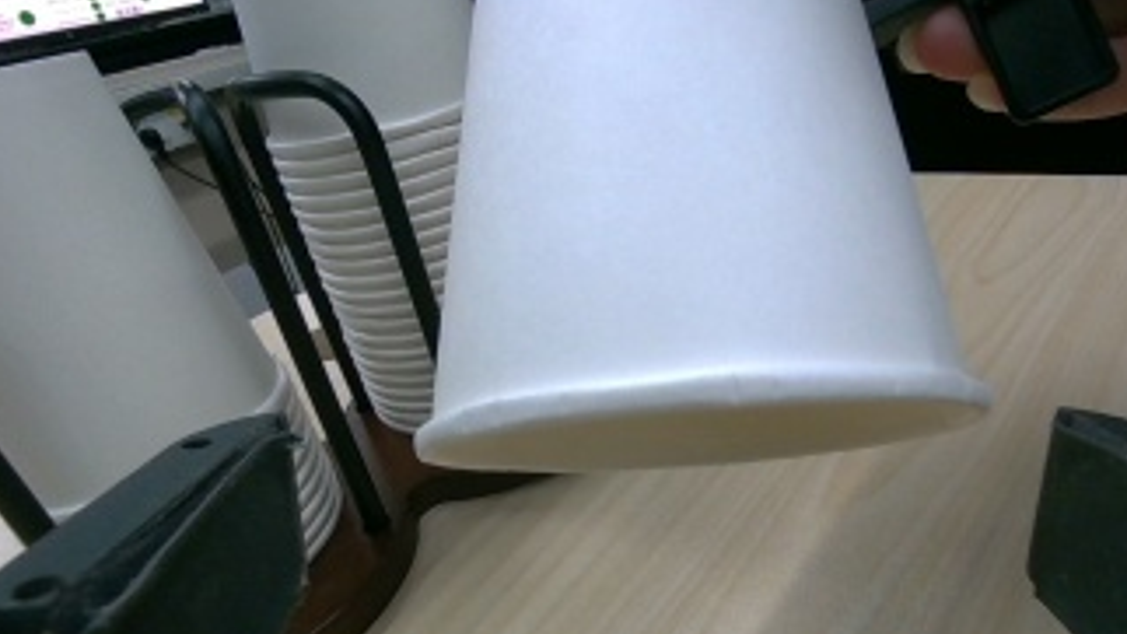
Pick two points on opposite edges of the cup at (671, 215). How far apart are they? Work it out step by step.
True size ≈ 6.0 cm
Edge pixels: (453, 215), (918, 215)
Size in pixels = 918 - 453 = 465 px
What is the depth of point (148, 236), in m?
0.169
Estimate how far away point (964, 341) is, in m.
0.265
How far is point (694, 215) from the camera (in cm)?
8.2
